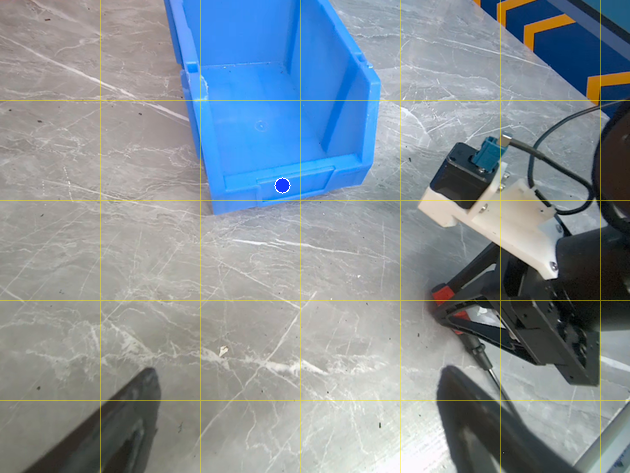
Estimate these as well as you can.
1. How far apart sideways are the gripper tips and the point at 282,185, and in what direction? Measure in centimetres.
1.7 centimetres to the left
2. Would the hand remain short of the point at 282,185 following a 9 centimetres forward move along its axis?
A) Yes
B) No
A) Yes
